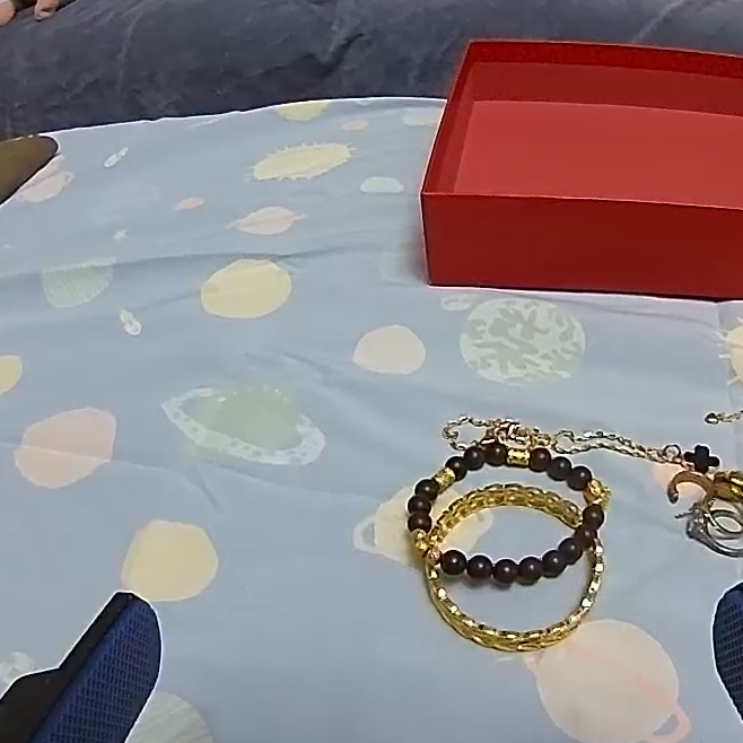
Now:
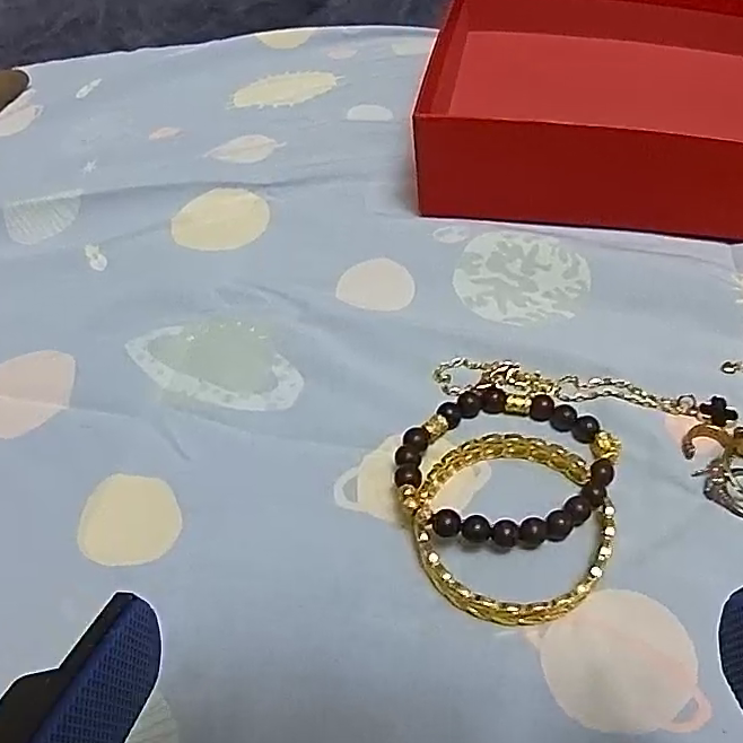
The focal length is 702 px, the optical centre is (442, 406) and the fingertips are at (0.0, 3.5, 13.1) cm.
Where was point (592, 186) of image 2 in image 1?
[587, 253]
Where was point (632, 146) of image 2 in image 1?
[620, 217]
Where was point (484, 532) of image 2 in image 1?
[486, 570]
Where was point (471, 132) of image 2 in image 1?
[476, 208]
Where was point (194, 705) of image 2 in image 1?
[227, 725]
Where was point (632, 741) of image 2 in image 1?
out of view
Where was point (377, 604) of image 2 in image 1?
[392, 635]
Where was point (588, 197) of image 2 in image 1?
[584, 263]
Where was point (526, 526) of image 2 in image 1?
[524, 565]
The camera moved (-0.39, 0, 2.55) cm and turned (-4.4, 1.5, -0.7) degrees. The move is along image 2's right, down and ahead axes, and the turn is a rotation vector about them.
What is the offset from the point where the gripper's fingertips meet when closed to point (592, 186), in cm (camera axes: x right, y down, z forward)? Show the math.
In image 1: (587, 253)
Lens distortion: too large to triangulate
Depth by eye ≈ 27.2 cm
Right of the camera ≈ 6.1 cm
Down from the camera ≈ -9.0 cm
From the fingertips = (right, down, depth) - fingertips = (6.1, -9.0, 27.2) - (0.0, 3.5, 13.1) = (6.1, -12.5, 14.1) cm
Is that point where the fingertips would close? no
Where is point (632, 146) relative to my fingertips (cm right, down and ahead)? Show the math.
In image 1: (620, 217)
Lens distortion: too large to triangulate
Depth by eye ≈ 25.4 cm
Right of the camera ≈ 7.4 cm
Down from the camera ≈ -10.2 cm
From the fingertips = (right, down, depth) - fingertips = (7.4, -10.2, 25.4) - (0.0, 3.5, 13.1) = (7.4, -13.7, 12.3) cm
Is that point where the fingertips would close? no
